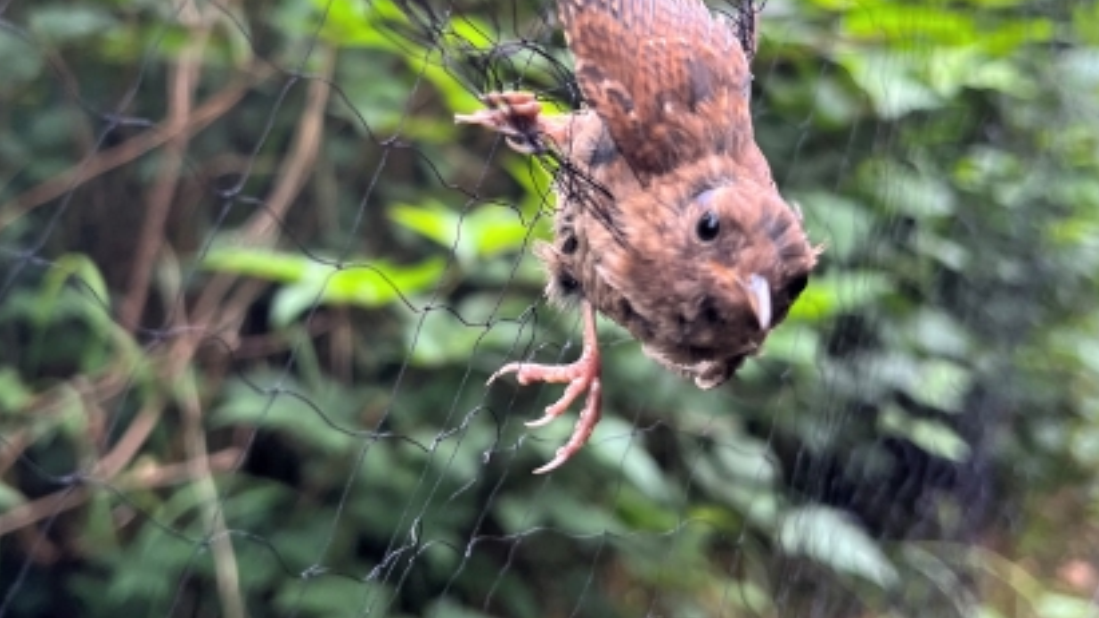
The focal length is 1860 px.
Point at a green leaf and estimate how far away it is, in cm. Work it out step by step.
Position in the image: (835, 544)
Edge pixels: (784, 517), (897, 576)
Size in pixels = √((897 - 784)² + (576 - 517)²) = 127 px
Real size ≈ 5.0 cm
Distance from the camera = focal length · real size / size in pixels = 1860 · 5.0 / 127 = 73.2 cm
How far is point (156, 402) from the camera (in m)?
0.684
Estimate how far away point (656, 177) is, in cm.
44.4
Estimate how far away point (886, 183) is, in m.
0.738
